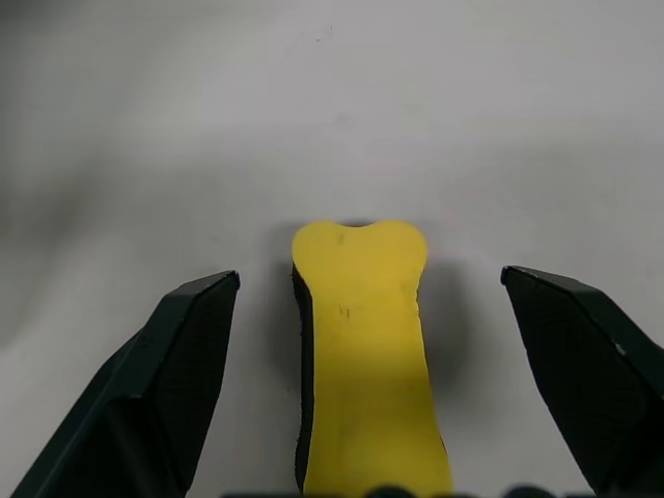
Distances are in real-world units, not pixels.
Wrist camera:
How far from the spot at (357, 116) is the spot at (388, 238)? Roughly 5.6 cm in a straight line.
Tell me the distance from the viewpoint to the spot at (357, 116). 14.4 cm or so.
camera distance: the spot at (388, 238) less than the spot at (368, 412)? no
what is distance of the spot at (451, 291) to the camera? The spot at (451, 291) sits about 11.9 cm away.
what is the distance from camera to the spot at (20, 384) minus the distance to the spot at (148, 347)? 4.0 cm more distance.
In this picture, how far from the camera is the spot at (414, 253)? That's 10.7 cm.
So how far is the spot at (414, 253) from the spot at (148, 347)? 6.8 cm or so.
